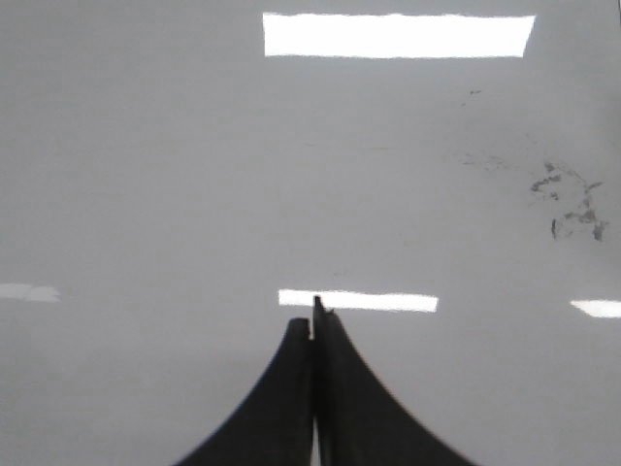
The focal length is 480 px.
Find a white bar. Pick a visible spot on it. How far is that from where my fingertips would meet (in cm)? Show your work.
Where the fingertips would meet: pixel (319, 353), depth: about 11.7 cm
White bar: pixel (391, 36), depth: about 38.1 cm
Forward = object depth - fingertip depth = 38.1 - 11.7 = 26.4 cm
Right of the fingertips: about 6.4 cm
Down from the fingertips: about -17.9 cm
Distance = sqrt(forward^2 + right^2 + down^2) = sqrt(26.4^2 + 6.4^2 + (-17.9)^2) = 32.5 cm
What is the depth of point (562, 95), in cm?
37.1
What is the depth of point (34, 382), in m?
0.340
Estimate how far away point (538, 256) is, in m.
0.347
